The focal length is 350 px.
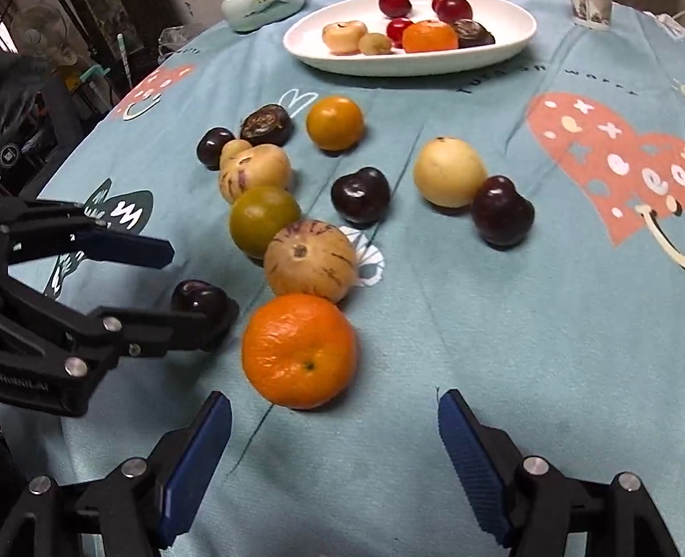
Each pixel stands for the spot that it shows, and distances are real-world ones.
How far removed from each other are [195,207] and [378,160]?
130mm

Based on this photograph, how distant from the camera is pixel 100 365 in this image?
3.63 inches

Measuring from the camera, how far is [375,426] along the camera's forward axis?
0.436ft

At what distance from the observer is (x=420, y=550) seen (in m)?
0.101

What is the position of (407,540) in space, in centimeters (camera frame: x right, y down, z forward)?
(2.5, 9.7, 10.5)

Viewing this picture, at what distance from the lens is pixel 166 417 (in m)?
0.153

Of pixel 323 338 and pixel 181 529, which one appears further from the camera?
pixel 323 338

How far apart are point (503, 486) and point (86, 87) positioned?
2968 mm

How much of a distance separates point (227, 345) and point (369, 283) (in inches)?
3.03

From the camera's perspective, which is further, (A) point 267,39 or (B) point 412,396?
(A) point 267,39

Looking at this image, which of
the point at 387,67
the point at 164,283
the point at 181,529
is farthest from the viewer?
the point at 387,67

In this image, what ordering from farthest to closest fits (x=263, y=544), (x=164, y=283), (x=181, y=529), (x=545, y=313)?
(x=164, y=283) → (x=545, y=313) → (x=263, y=544) → (x=181, y=529)

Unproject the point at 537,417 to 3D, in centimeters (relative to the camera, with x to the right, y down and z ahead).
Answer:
(7.8, 5.4, 11.7)

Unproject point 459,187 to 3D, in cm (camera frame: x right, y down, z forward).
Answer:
(5.6, -4.4, 16.1)

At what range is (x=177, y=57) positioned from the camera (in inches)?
18.43

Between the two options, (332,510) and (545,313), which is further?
(545,313)

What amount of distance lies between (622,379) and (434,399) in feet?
0.288

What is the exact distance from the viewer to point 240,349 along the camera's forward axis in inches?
6.50

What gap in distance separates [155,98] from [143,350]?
42.9 centimetres

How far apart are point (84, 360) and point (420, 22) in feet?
1.025

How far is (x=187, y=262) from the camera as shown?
0.206 meters

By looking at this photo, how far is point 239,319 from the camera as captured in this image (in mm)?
174

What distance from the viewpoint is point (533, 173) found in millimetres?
180
